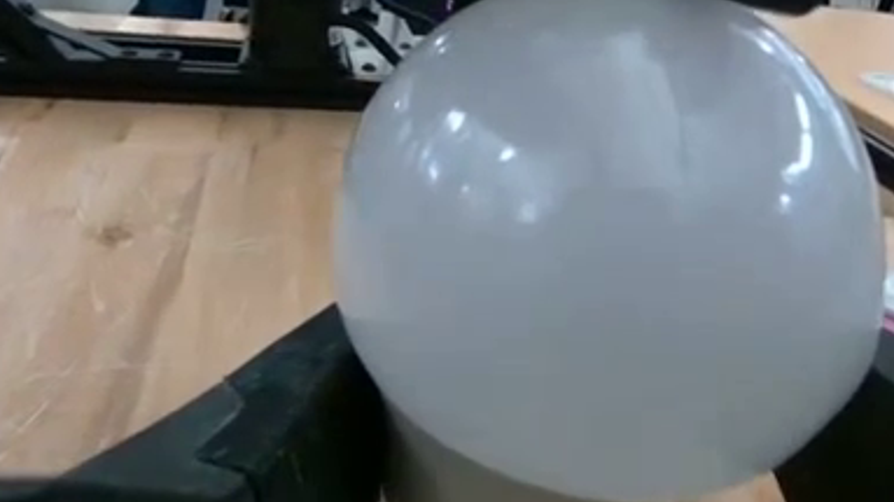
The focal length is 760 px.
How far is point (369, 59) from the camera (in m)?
0.469
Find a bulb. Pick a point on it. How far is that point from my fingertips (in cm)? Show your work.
Where the fingertips would meet: pixel (565, 322), depth ≈ 10.9 cm
Bulb: pixel (610, 220), depth ≈ 6.2 cm
Ahead = object depth - fingertip depth = 6.2 - 10.9 = -4.7 cm
Right of the fingertips ≈ -0.1 cm
Down from the fingertips ≈ -1.6 cm
Total distance = √(ahead² + right² + down²) = √((-4.7)² + (-0.1)² + (-1.6)²) = 5.0 cm
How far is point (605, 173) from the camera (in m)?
0.063
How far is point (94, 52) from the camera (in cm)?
41.0
